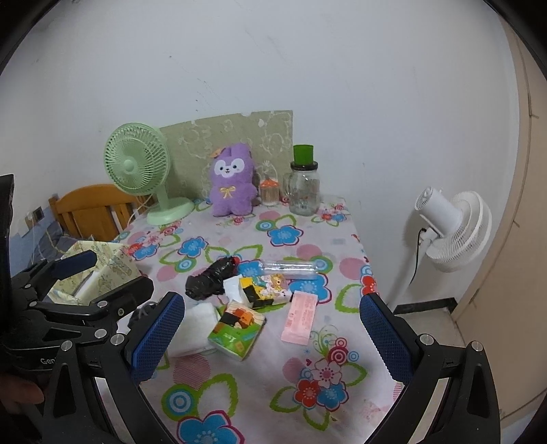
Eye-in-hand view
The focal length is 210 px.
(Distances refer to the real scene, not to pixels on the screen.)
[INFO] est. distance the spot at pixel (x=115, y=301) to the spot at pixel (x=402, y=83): 31.4 in
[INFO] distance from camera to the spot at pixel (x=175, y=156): 25.9 in
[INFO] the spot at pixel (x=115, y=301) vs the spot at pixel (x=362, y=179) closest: The spot at pixel (x=115, y=301)
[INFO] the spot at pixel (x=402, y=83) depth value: 17.1 in
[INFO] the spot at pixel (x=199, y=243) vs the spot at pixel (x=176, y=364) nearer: The spot at pixel (x=176, y=364)
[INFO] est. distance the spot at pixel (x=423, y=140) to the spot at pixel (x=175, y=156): 34.1 in
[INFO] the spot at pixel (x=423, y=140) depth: 20.5 in
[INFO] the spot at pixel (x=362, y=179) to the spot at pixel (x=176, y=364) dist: 27.4 in
